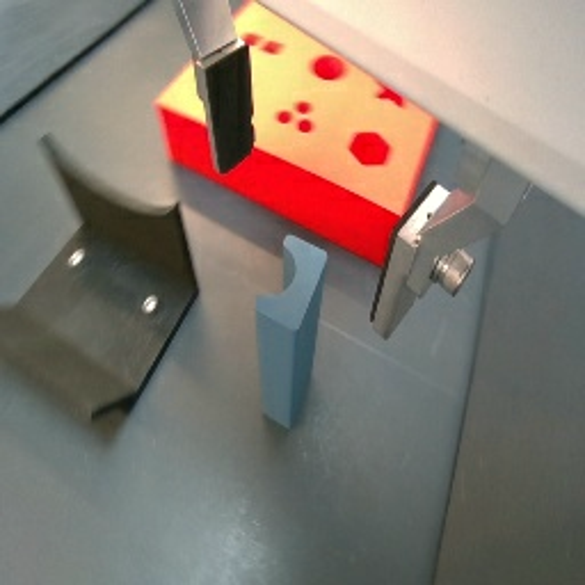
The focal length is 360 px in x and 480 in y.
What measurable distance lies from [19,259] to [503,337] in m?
0.388

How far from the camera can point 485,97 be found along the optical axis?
0.209 ft

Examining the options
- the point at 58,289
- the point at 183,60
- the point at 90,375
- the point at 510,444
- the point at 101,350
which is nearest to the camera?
the point at 510,444

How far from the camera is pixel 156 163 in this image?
0.356m

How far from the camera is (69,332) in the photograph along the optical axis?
0.264 m

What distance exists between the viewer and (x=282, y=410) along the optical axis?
22.6 cm

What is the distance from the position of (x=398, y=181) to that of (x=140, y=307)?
0.698 ft

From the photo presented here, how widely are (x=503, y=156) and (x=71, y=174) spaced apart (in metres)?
0.282

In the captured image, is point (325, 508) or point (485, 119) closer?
point (485, 119)

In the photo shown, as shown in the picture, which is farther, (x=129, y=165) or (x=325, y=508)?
(x=129, y=165)

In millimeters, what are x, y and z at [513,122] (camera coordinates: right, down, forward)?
(40, -23, 62)

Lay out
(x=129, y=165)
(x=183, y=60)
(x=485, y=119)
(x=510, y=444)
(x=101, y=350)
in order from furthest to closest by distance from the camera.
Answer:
(x=183, y=60) → (x=129, y=165) → (x=101, y=350) → (x=510, y=444) → (x=485, y=119)

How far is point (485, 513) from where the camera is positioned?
0.198m

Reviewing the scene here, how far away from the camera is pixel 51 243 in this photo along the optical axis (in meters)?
0.310

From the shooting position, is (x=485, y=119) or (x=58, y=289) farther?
(x=58, y=289)

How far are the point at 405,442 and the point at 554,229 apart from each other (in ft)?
0.554

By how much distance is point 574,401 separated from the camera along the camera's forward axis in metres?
0.196

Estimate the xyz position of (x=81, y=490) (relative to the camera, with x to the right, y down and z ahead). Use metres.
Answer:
(-0.129, 0.094, 0.223)

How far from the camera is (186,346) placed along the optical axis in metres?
0.268

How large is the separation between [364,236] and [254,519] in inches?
7.00

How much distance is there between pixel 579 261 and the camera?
0.239 meters

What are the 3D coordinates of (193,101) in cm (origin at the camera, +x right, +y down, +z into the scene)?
(-8.3, -12.9, 31.8)

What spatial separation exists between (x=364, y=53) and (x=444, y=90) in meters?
0.018
